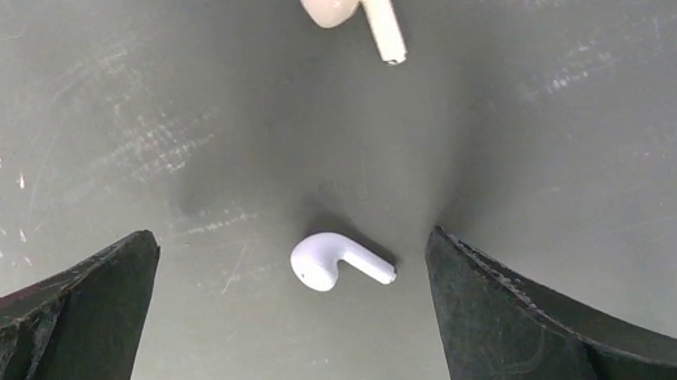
The off-center distance of the wireless bluetooth earbuds from the gripper centerline is 7 mm right.
